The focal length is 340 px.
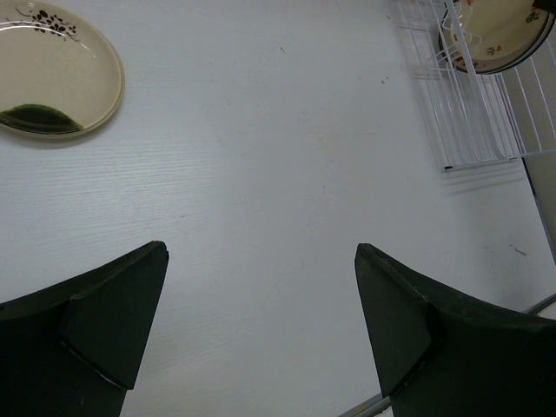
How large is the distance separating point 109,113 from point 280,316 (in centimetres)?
31.4

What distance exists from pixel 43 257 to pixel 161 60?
270 millimetres

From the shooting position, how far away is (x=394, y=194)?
568 mm

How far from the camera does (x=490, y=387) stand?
0.199 feet

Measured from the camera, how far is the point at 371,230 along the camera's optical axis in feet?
1.736

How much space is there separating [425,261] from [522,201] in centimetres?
35.8

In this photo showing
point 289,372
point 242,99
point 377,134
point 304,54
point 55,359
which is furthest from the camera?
point 377,134

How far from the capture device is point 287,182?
18.79 inches

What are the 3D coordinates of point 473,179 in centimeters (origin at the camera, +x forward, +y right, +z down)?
(67.6, 40.4, -6.5)

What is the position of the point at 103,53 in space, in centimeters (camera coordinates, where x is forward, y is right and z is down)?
(38.8, -19.3, -18.2)

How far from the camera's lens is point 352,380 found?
462 millimetres

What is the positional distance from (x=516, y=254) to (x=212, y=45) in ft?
2.300

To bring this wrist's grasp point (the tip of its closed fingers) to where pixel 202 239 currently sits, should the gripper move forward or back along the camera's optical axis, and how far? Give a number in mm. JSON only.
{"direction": "forward", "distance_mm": 259}

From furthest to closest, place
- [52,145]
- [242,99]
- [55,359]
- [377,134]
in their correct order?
[377,134]
[242,99]
[52,145]
[55,359]

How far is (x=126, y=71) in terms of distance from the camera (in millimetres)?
407

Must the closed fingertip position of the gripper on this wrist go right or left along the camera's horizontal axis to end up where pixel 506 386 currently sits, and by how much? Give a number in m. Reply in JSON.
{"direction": "right", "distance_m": 0.045}

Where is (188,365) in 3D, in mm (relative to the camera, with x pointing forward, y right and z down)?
(374, -91, 169)

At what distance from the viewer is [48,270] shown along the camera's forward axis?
33.3 centimetres

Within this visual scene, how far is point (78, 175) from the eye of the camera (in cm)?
36.1

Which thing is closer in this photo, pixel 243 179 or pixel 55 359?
pixel 55 359

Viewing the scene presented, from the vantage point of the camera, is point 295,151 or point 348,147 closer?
point 295,151

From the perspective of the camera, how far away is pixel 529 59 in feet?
2.629

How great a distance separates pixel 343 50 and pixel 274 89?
0.574 ft

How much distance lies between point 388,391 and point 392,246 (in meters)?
0.462

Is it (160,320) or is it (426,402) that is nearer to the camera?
(426,402)

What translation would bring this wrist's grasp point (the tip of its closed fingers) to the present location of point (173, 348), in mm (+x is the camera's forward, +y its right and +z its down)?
(220, -102, 132)

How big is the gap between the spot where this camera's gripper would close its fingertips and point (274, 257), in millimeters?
299
